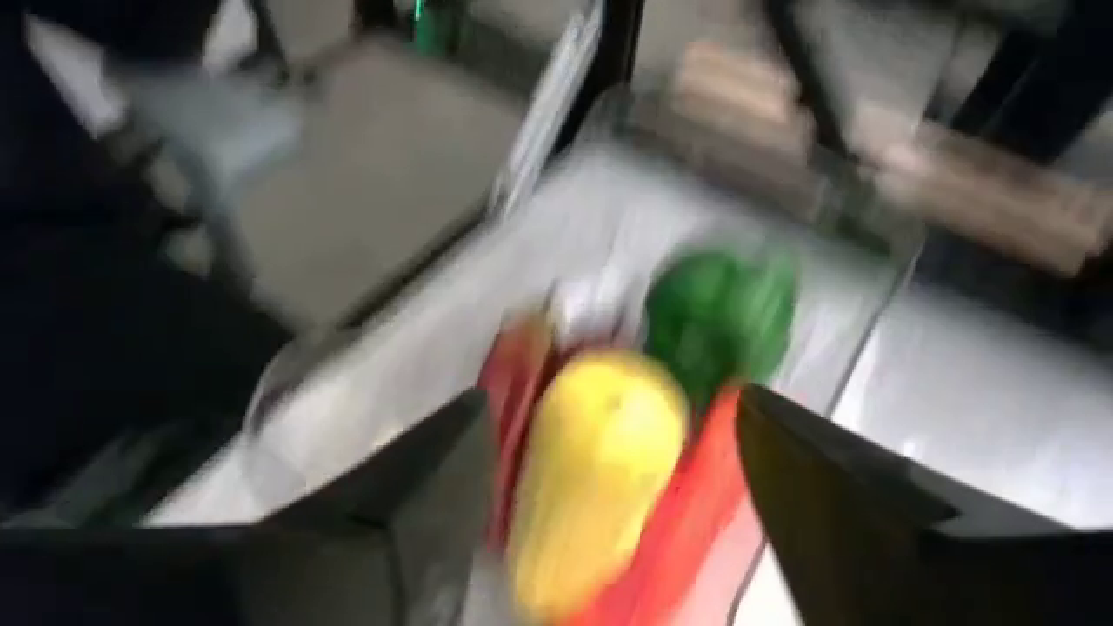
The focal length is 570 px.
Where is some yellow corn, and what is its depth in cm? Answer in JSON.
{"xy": [592, 461], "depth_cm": 19.1}
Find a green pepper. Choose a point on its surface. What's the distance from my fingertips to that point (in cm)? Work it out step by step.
Where the fingertips would meet: at (615, 415), depth ≈ 10.9 cm
Green pepper: at (724, 313), depth ≈ 25.5 cm
Ahead = object depth − fingertip depth = 25.5 − 10.9 = 14.6 cm
Right of the fingertips ≈ 6.3 cm
Down from the fingertips ≈ -2.1 cm
Total distance = √(ahead² + right² + down²) = √(14.6² + 6.3² + (-2.1)²) = 16.0 cm
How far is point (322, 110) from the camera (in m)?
1.582
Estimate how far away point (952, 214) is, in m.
0.391
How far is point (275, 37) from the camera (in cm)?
163.0
